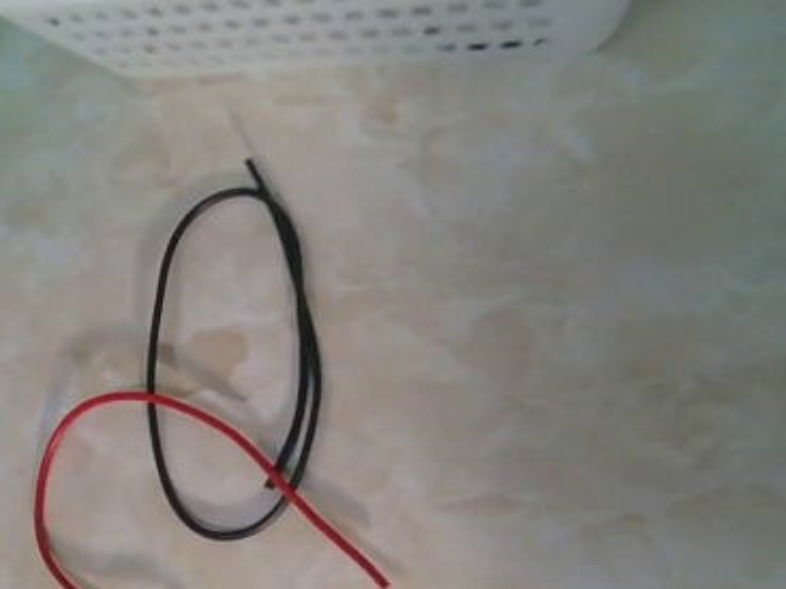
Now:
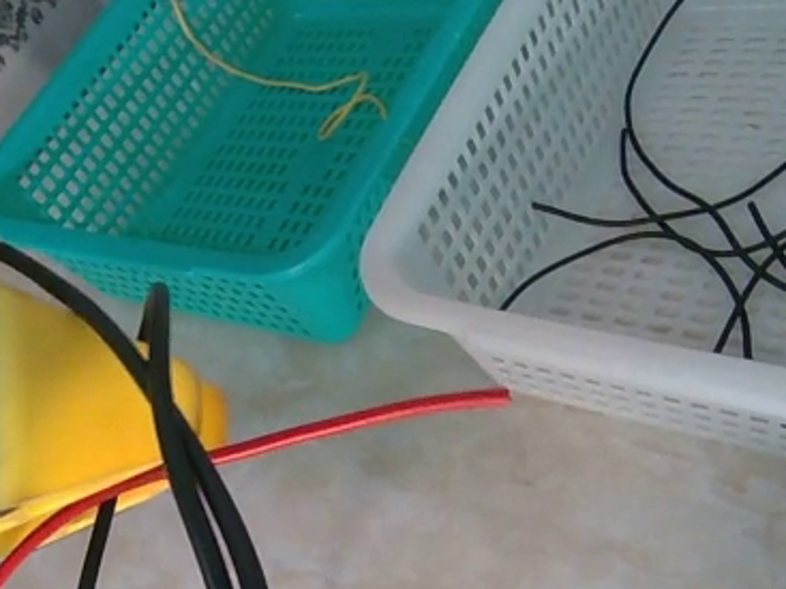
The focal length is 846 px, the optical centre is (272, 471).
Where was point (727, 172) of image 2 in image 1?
out of view
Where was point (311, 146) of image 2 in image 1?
out of view
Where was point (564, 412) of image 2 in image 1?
[199, 87]
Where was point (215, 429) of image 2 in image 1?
moved
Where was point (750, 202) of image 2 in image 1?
out of view
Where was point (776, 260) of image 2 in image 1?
out of view
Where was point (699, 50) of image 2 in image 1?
out of view
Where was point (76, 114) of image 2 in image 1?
out of view
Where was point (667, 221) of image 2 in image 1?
out of view
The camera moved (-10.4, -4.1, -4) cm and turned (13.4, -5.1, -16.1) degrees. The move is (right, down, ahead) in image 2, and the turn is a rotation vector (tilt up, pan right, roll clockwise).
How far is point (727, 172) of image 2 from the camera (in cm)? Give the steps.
In image 1: out of view, so can't triangulate
Depth ≈ 41.9 cm
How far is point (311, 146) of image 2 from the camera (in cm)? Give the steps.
In image 1: out of view, so can't triangulate
Depth ≈ 55.4 cm
